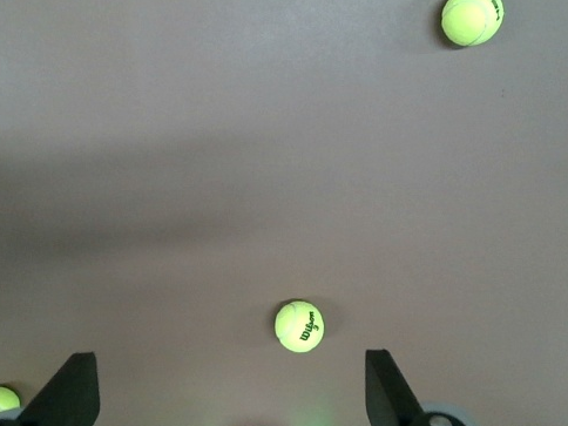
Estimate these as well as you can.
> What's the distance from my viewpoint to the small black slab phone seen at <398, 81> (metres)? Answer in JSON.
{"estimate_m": null}
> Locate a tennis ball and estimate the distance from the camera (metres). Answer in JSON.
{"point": [299, 326], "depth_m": 0.626}
